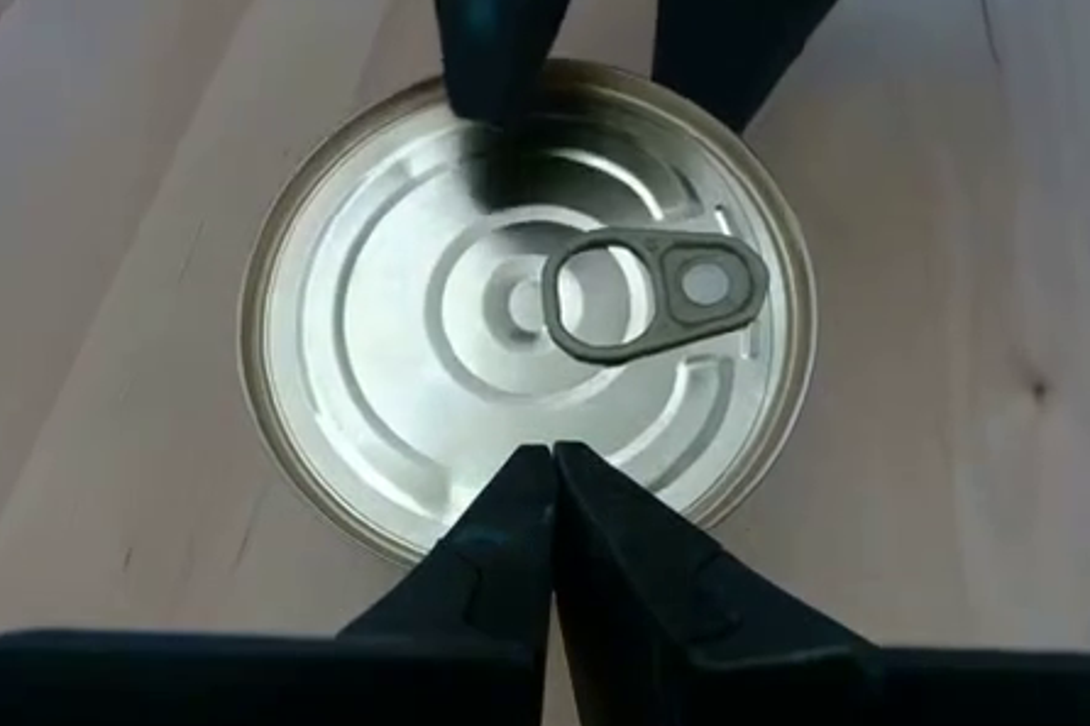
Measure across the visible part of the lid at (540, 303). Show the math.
True size ≈ 8.0 cm
Edges: (244, 338), (809, 272)
Size in the image = sqrt((809 - 244)^2 + (338 - 272)^2) = 569 px
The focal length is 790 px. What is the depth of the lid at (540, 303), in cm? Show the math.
Distance = focal length * true size / size in the image = 790 * 8.0 / 569 = 11.1 cm
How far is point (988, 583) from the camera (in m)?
0.123
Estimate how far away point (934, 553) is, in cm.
12.6
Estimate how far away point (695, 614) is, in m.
0.063
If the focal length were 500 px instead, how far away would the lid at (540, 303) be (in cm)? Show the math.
Distance = focal length * true size / size in the image = 500 * 8.0 / 569 = 7.0 cm
